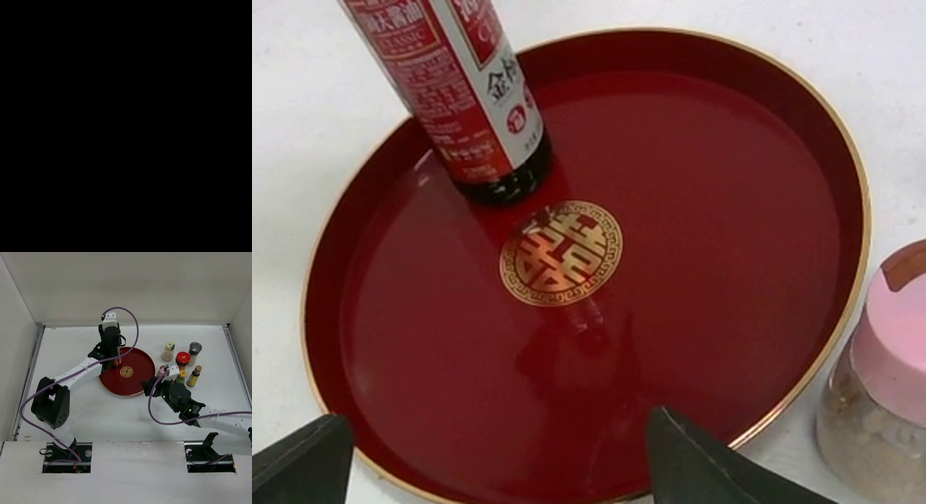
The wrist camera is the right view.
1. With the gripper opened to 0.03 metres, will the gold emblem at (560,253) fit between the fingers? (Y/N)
N
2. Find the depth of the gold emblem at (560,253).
~35.5 centimetres
